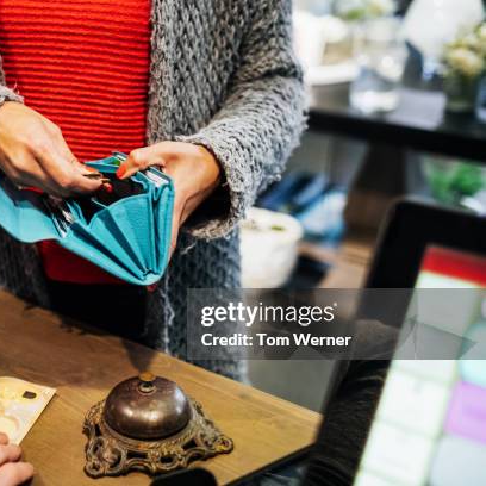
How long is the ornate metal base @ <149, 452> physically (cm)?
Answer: 12.8
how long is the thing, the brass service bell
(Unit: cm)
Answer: 12.9
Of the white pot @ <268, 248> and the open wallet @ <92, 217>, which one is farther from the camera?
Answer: white pot
